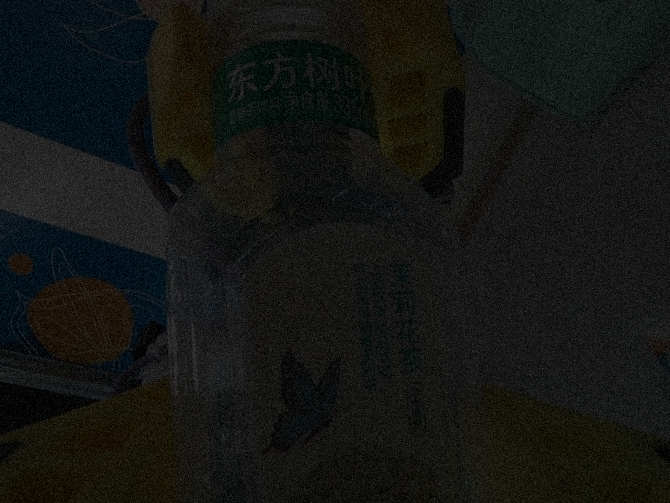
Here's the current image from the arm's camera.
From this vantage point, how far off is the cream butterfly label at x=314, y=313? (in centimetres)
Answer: about 6.2 centimetres
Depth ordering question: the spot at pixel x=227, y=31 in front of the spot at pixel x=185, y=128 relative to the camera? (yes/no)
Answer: yes
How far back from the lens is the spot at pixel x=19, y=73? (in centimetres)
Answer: about 54.0 centimetres
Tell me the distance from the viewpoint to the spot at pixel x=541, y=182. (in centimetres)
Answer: about 58.7 centimetres
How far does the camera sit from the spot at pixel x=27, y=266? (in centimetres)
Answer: about 63.0 centimetres
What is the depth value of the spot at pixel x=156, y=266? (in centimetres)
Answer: about 65.9 centimetres
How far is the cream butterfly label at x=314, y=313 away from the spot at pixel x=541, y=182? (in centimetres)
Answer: about 61.6 centimetres
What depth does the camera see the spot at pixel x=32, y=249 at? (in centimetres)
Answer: about 62.1 centimetres
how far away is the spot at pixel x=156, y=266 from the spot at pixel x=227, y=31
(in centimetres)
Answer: about 63.2 centimetres
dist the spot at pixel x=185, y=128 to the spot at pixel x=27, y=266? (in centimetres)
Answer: about 68.1 centimetres
